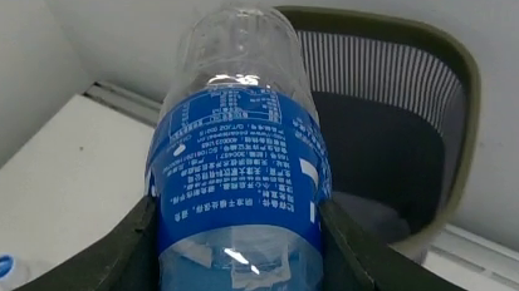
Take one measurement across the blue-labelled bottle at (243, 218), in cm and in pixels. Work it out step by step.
Real size ≈ 4.2 cm
Opposite edges: (160, 218), (317, 218)
Size in the image = 317 - 160 = 157 px
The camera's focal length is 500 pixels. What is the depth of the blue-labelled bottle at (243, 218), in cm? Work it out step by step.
Depth = focal length × real size / size in the image = 500 × 4.2 / 157 = 13.4 cm
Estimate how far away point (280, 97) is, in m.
0.160
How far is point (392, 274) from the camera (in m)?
0.088
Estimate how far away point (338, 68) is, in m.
0.527
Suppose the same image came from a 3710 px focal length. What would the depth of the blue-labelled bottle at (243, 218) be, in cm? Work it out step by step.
Depth = focal length × real size / size in the image = 3710 × 4.2 / 157 = 99.2 cm
